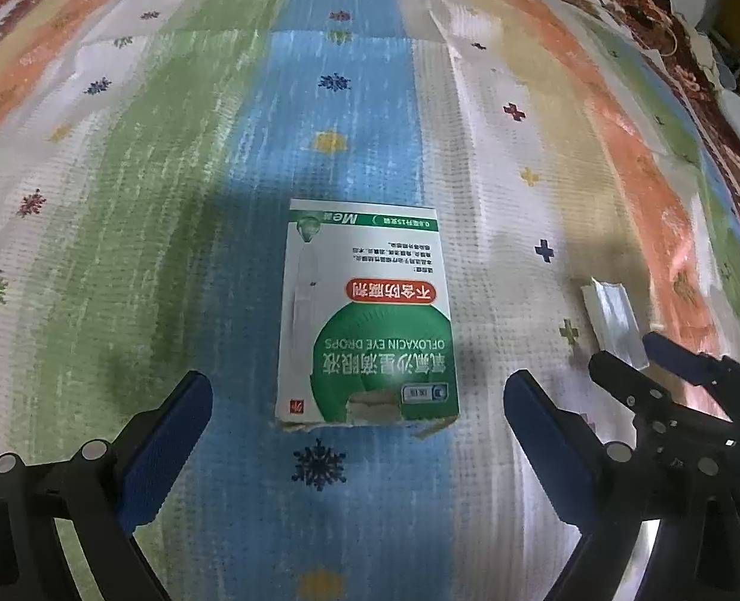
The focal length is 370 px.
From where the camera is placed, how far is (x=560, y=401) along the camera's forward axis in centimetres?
17.1

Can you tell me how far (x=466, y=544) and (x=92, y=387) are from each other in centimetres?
18.0

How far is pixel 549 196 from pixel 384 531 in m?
0.22

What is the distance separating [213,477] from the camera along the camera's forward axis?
0.13 metres

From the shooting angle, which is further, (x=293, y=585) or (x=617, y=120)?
(x=617, y=120)

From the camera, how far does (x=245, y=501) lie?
0.418 feet

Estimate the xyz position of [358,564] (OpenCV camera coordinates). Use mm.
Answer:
(-4, 111, 126)

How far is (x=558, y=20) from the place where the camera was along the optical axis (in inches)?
15.50

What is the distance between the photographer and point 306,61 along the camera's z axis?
0.22 metres

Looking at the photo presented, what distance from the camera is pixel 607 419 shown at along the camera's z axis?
174mm

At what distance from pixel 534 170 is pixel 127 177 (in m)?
0.26

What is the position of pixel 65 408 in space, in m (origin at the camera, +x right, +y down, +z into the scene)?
(-0.136, 0.052, 0.119)

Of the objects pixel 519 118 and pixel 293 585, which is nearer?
pixel 293 585

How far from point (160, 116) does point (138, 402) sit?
6.66 inches

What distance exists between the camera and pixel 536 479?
6.02 inches

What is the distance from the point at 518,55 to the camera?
29.2 centimetres

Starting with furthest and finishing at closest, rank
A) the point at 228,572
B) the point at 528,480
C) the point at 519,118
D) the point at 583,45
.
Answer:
the point at 583,45, the point at 519,118, the point at 528,480, the point at 228,572

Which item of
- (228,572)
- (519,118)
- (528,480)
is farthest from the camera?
(519,118)

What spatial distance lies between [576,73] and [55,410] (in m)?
0.54

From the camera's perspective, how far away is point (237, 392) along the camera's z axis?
0.470ft

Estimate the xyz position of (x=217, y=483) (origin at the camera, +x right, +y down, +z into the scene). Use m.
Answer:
(-0.061, 0.076, 0.128)

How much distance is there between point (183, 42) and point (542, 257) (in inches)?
12.06
